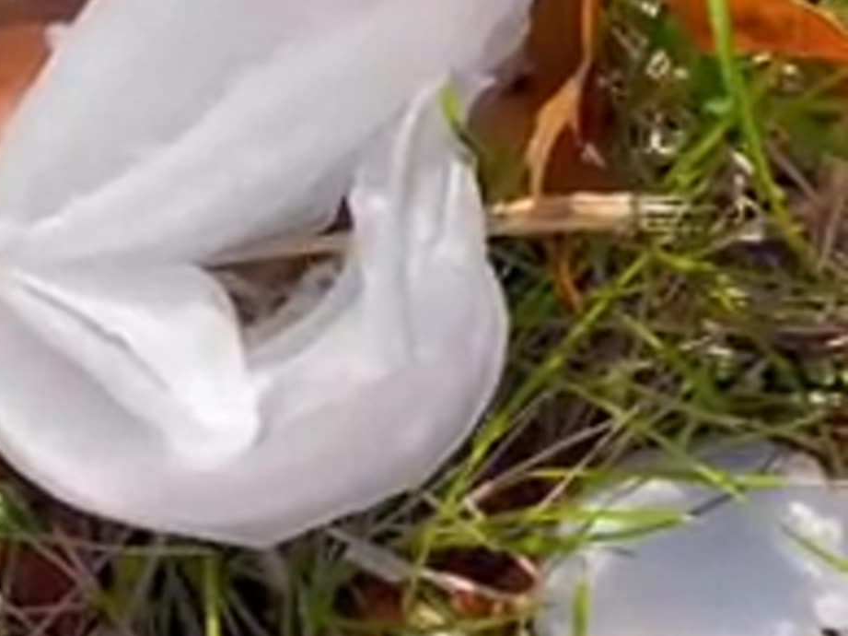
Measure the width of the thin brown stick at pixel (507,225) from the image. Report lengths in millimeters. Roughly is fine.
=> Around 4mm.
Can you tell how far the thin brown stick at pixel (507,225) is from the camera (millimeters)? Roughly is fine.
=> Around 561mm.
